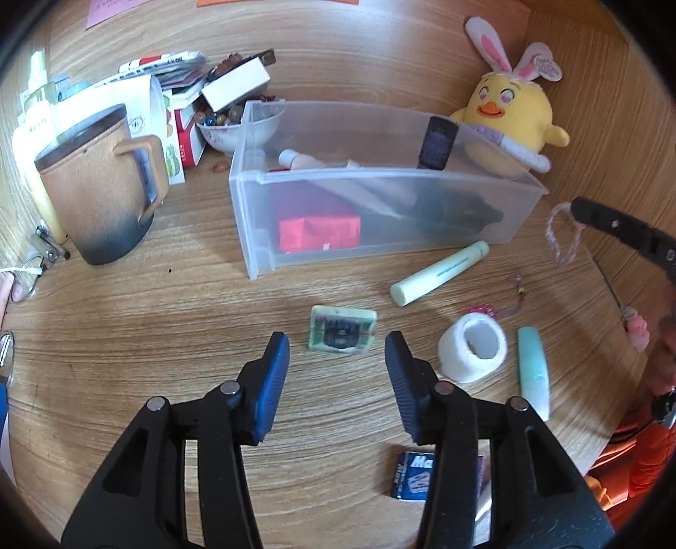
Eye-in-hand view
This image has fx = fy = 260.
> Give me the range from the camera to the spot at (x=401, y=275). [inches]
7.3
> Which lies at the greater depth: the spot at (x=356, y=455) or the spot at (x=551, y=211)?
spot at (x=551, y=211)
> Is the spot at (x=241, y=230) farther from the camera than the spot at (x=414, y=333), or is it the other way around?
spot at (x=414, y=333)
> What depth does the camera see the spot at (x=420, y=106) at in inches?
13.7
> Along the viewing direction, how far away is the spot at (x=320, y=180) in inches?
4.9
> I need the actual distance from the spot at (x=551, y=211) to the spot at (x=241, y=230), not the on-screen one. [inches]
17.5
